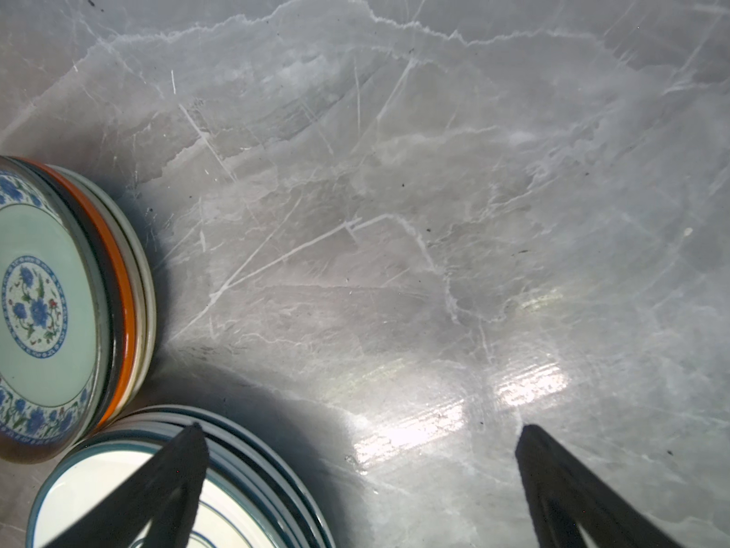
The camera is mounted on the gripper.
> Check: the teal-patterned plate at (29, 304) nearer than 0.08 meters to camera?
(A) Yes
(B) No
B
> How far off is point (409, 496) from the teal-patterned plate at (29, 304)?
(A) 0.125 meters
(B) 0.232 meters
B
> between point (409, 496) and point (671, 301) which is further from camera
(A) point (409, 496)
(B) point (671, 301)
A
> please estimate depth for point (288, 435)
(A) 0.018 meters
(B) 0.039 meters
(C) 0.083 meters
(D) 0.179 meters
D
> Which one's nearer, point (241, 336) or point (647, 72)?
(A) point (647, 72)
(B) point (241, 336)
A
